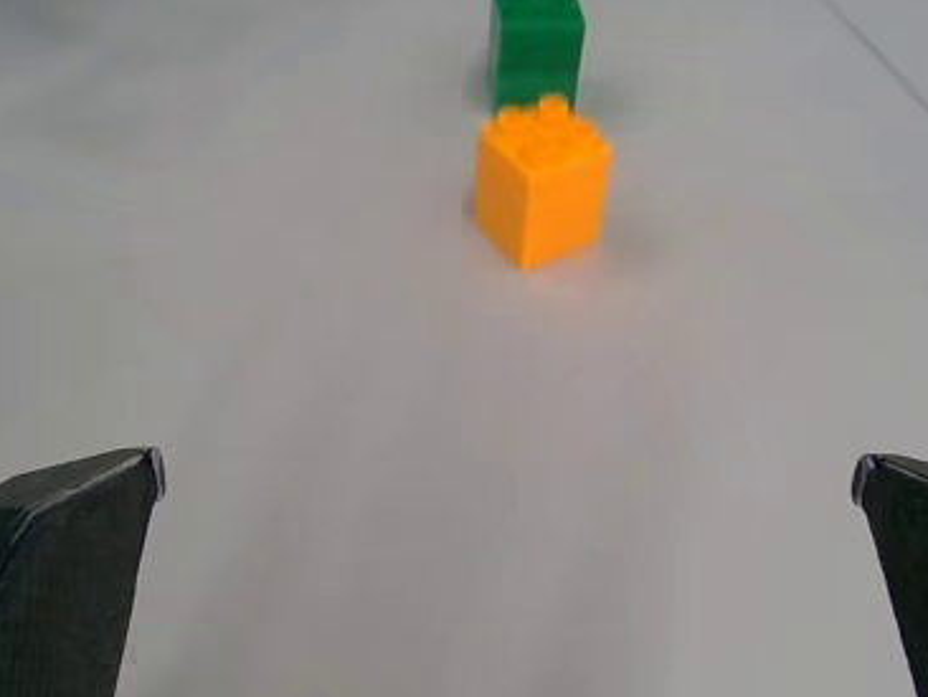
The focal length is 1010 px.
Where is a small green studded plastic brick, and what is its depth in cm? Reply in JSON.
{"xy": [538, 26], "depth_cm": 34.7}
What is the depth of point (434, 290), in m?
0.310
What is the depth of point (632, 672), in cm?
22.8
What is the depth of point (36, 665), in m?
0.071
